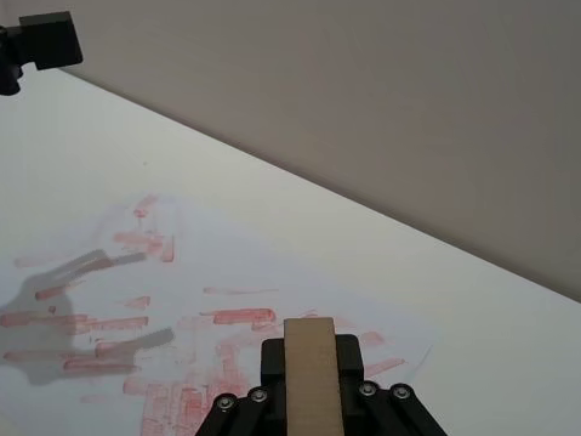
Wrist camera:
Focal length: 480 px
Input: From this vantage point, how far off is point x=456, y=67 (centimeters)?
Output: around 36.0 cm
Input: What's the depth to point x=443, y=84 (centimeters)?
Output: around 37.2 cm
Input: Which has the lower depth value, point x=319, y=355 or point x=66, y=299?
Output: point x=319, y=355
Input: point x=134, y=425 further from lens than point x=398, y=266
Write 1 for yes and 0 for no.
Output: 0
Input: Estimate depth: point x=427, y=135. [centimeters]
Output: around 39.3 cm
